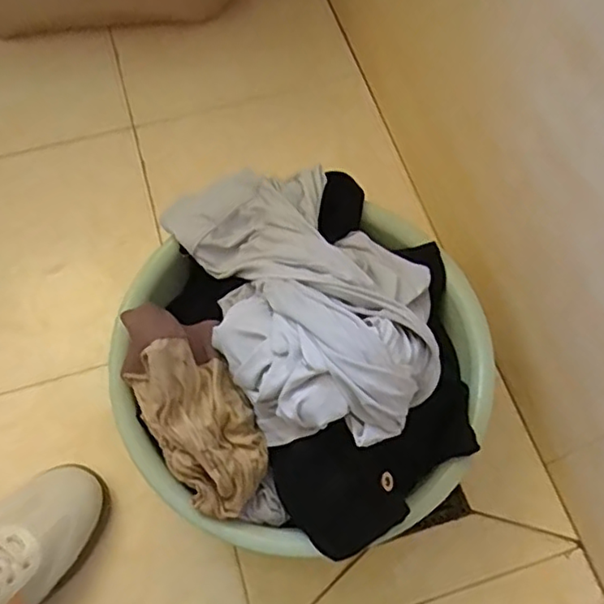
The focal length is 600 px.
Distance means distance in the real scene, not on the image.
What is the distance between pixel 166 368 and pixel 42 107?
0.504m

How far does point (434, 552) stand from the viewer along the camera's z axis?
546mm

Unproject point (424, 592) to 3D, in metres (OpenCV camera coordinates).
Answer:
(0.108, 0.255, 0.530)

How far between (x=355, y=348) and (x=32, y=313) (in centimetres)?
40.9

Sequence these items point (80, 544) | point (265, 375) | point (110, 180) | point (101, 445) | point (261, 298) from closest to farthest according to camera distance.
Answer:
point (265, 375) → point (261, 298) → point (80, 544) → point (101, 445) → point (110, 180)

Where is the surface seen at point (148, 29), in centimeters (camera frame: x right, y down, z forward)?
(-20.7, -36.8, 81.5)

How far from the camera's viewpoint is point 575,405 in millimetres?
503

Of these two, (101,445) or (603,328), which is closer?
(603,328)

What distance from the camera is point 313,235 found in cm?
49.6

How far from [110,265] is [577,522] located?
1.748ft

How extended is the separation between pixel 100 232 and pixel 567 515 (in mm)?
565

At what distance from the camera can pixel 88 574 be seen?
0.537 meters

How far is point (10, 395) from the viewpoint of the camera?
1.989ft

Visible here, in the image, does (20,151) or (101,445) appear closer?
(101,445)

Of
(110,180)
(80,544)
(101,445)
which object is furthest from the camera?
(110,180)

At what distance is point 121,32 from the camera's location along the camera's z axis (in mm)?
811

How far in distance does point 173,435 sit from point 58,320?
27.3 cm

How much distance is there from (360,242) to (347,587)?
1.009 ft

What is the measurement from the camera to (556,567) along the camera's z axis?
53.2 centimetres

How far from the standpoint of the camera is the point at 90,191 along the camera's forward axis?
709mm

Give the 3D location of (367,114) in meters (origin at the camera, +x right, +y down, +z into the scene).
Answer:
(0.082, -0.236, 0.759)

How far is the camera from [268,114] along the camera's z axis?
30.26 inches

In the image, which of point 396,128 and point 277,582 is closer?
point 277,582
